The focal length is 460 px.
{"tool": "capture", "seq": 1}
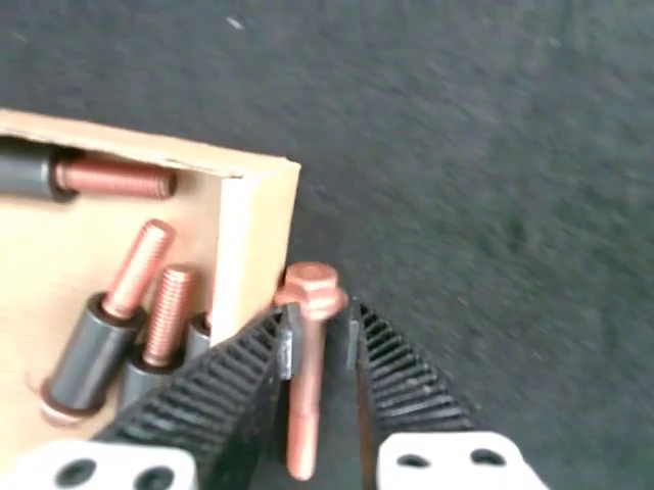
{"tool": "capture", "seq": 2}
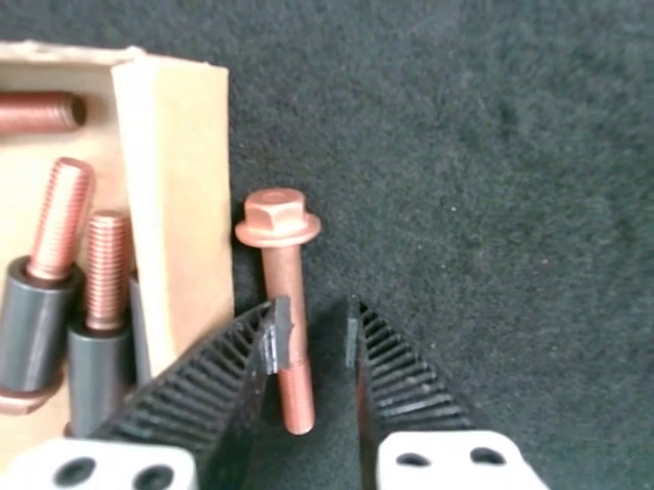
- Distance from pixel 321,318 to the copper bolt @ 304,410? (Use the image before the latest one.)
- Approx. 3.2 cm
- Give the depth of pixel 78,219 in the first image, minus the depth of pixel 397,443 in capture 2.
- 7.5 cm
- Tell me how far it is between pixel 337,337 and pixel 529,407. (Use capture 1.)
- Approx. 6.8 cm
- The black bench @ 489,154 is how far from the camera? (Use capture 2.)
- Approx. 13.9 cm
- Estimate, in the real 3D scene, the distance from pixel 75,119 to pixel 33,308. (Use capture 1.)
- Approx. 7.0 cm
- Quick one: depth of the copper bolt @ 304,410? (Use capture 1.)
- Approx. 14.4 cm
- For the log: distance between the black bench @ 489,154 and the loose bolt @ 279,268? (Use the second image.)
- Approx. 7.2 cm
